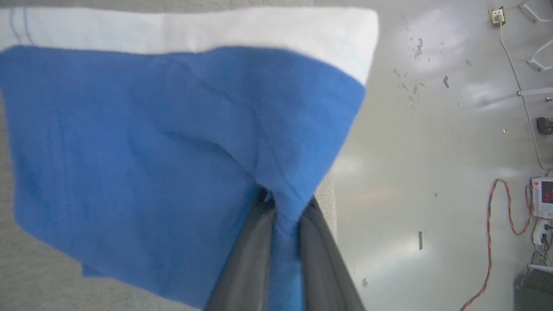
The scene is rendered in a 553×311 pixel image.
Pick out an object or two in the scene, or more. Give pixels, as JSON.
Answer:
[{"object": "floor", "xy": [432, 130]}, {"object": "garment", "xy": [130, 142]}]

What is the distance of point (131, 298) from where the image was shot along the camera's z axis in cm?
12.6
